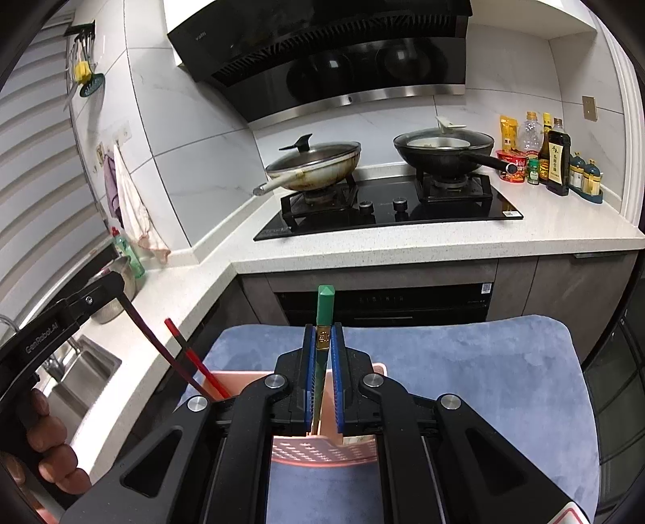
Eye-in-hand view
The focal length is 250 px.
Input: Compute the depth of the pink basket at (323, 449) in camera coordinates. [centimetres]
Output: 19.3 cm from the camera.
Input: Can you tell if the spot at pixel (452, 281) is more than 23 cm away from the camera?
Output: Yes.
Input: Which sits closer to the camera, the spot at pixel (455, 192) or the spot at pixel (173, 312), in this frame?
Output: The spot at pixel (173, 312), it seems.
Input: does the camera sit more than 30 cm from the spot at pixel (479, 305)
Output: Yes.
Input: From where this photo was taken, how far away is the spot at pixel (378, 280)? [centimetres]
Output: Depth: 58.6 cm.
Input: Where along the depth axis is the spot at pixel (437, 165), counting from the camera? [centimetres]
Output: Around 59.1 cm.
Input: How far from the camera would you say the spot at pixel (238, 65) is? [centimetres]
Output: It's about 59.4 cm away.
